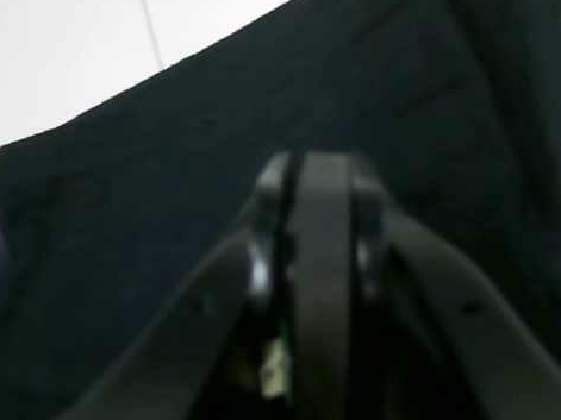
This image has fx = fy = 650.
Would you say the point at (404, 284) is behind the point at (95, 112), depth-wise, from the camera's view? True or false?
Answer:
false
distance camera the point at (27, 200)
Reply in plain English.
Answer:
25.5cm, roughly.
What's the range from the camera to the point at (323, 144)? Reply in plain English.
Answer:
It's about 20.2cm away.
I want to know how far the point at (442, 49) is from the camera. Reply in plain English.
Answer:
Roughly 18.7cm from the viewpoint.
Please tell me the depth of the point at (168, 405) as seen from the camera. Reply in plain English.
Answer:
It's 6.9cm away.
